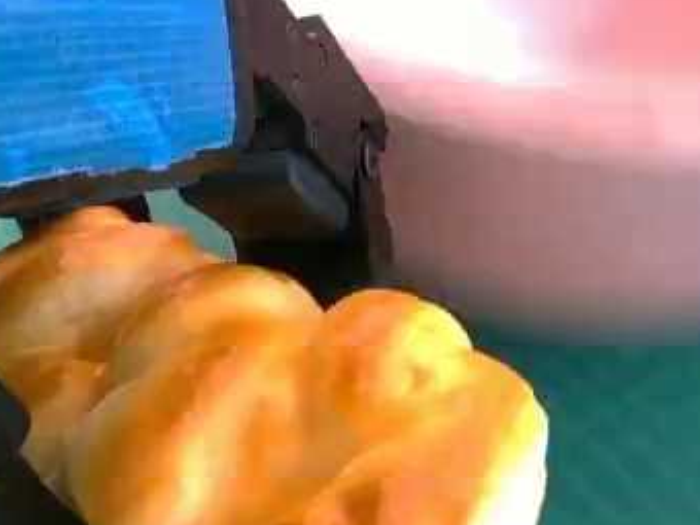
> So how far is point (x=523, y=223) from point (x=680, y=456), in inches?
3.5 inches
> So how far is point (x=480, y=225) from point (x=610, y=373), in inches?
3.4 inches
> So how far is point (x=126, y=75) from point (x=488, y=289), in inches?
5.0 inches
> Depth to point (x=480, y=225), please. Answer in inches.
6.5 inches
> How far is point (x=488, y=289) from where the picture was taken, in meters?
0.185 meters
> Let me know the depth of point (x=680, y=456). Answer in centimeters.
21.0 centimeters
